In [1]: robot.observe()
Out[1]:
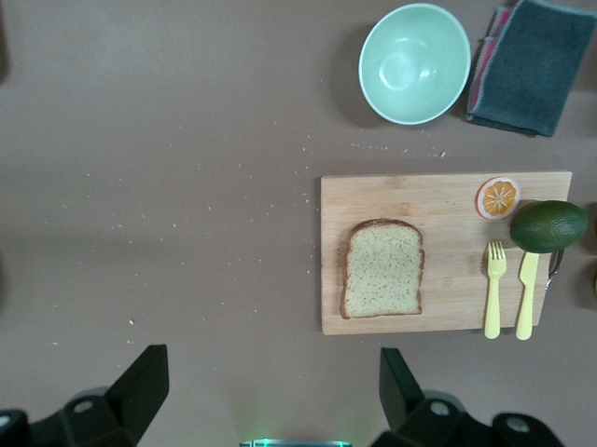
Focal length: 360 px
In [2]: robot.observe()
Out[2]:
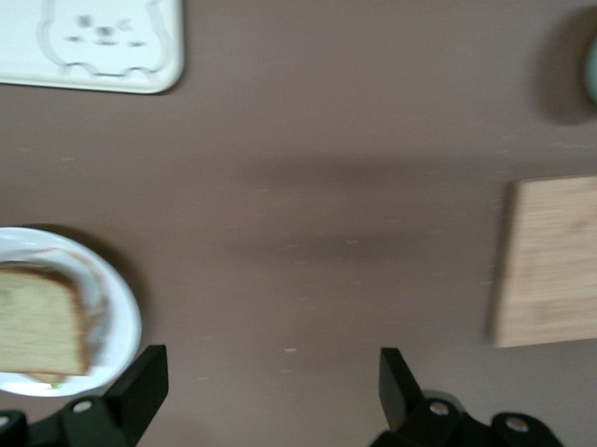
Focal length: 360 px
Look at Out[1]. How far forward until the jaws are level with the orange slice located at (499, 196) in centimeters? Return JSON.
{"result_cm": 31.3}
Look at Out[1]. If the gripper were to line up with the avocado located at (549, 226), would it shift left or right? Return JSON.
{"result": "right"}
